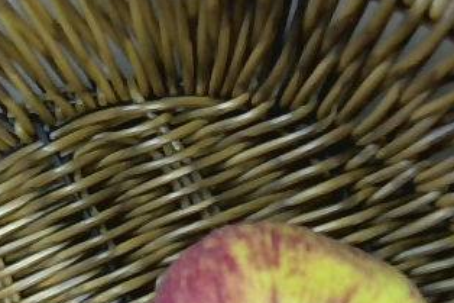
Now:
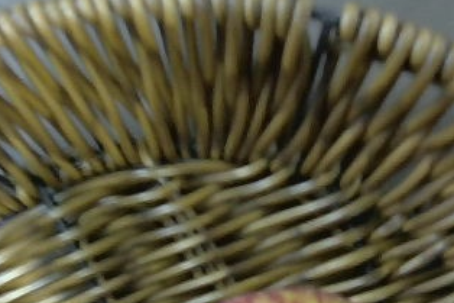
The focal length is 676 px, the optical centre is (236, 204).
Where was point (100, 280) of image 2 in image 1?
[93, 212]
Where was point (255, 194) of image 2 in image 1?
[238, 127]
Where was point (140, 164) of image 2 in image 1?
[131, 100]
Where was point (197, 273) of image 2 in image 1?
[184, 203]
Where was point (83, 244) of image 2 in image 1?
[77, 178]
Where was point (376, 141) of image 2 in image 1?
[349, 70]
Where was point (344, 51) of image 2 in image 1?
out of view
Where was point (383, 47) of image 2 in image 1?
out of view
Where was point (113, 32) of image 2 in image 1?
out of view
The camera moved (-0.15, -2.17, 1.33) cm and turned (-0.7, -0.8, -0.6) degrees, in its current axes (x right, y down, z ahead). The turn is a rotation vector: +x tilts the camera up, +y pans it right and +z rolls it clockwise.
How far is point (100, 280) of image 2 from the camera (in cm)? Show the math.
Match in image 1: (93, 212)
Lens distortion: small
Corrected for the turn = (93, 212) rotated by (0.7, 0.8, 0.6) degrees = (103, 202)
Shift in y = 202 − 280 = -78 px
Pixels from centre = 202 − 204 = -2 px
Depth = (focal length × move down − pixels from centre × move ahead) / shift = (676 × (-2.17) − (-2) × 1.33) / (-78) = (-1466.92 − (-2.66)) / (-78) = -1464.26 / (-78) = 18.8 cm
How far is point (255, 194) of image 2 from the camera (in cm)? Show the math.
Match in image 1: (238, 127)
Lens distortion: small
Corrected for the turn = (238, 127) rotated by (0.7, 0.8, 0.6) degrees = (248, 119)
Shift in y = 119 − 194 = -75 px
Pixels from centre = 119 − 204 = -85 px
Depth = (focal length × move down − pixels from centre × move ahead) / shift = (676 × (-2.17) − (-85) × 1.33) / (-75) = (-1466.92 − (-113.05)) / (-75) = -1353.87 / (-75) = 18.1 cm
